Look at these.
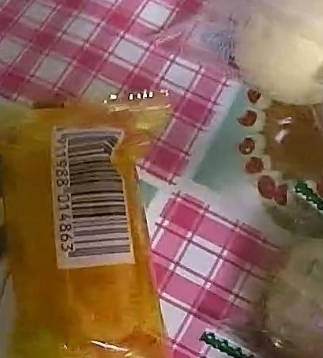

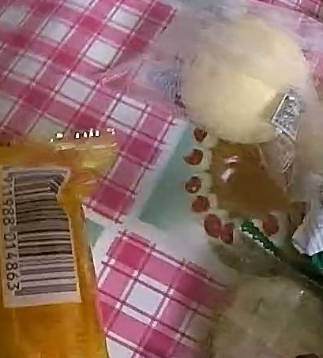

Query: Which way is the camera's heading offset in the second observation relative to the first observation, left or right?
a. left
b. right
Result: b
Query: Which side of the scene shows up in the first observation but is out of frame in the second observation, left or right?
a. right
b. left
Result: b
